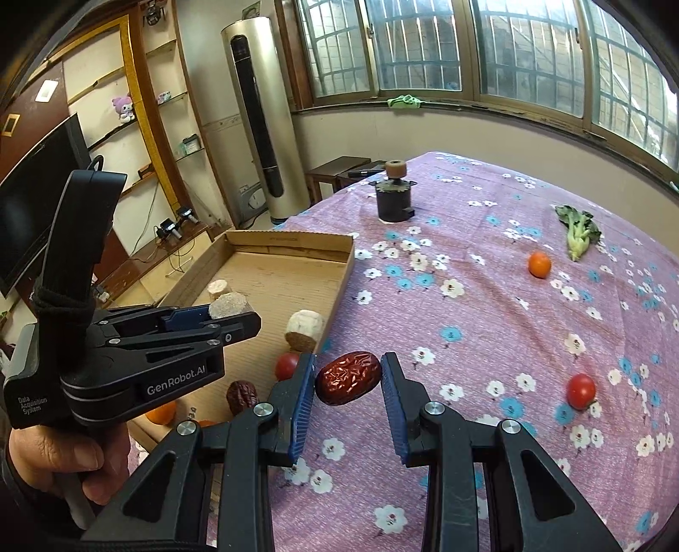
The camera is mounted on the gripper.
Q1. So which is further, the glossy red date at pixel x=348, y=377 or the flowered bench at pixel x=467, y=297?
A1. the flowered bench

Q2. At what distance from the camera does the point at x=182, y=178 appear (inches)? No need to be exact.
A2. approximately 61in

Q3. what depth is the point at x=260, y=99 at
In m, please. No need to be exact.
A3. approximately 1.37m

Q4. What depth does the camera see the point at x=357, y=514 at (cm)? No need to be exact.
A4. approximately 14cm

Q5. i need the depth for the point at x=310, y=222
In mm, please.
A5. approximately 415mm

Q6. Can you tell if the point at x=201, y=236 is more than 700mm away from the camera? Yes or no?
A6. yes

